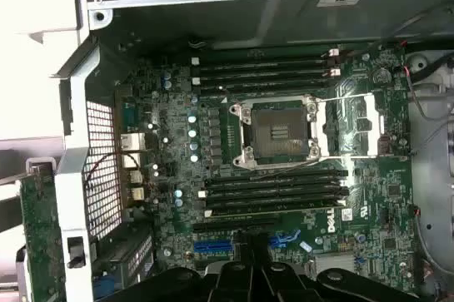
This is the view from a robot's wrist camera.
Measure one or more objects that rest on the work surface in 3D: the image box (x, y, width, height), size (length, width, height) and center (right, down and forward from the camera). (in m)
- green circuit board: [119, 45, 297, 246], [0.299, 0.261, 0.065], [0.049, 0.023, 0.336] m

